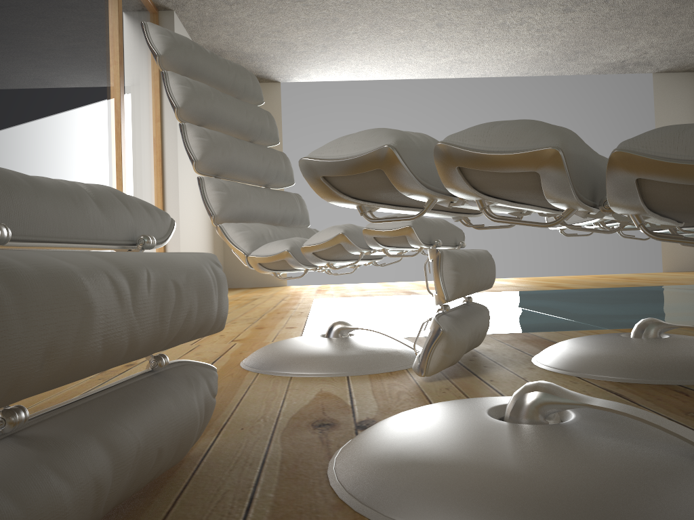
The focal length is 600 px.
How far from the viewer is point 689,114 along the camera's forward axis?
7.37m

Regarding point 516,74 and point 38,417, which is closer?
point 38,417

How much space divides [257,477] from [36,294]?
45cm

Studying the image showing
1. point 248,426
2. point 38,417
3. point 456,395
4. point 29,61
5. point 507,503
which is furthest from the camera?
point 29,61

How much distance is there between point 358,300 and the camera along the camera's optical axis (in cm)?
412

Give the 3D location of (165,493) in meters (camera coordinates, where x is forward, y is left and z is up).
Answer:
(0.74, 0.22, -0.31)

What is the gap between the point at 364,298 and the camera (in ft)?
14.4

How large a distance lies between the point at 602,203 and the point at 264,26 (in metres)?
5.35

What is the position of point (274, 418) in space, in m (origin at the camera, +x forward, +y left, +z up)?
(1.09, 0.13, -0.32)

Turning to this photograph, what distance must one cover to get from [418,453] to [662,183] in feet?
1.36

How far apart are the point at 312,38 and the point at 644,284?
3.74m

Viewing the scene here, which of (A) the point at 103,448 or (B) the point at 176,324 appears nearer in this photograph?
(A) the point at 103,448

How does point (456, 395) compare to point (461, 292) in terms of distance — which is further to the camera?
point (461, 292)

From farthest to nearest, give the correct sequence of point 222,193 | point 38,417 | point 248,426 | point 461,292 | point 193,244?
point 193,244
point 222,193
point 461,292
point 248,426
point 38,417

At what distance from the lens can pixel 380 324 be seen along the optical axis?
258 centimetres

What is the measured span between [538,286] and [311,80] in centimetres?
372

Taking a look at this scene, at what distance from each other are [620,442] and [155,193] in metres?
4.62

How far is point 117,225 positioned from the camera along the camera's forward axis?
2.50ft

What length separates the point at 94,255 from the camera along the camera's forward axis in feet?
1.95

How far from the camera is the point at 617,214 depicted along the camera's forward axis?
0.62 metres

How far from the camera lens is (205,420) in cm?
84

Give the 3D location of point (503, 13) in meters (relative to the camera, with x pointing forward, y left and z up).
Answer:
(5.39, -1.40, 2.05)

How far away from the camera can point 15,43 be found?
2711mm
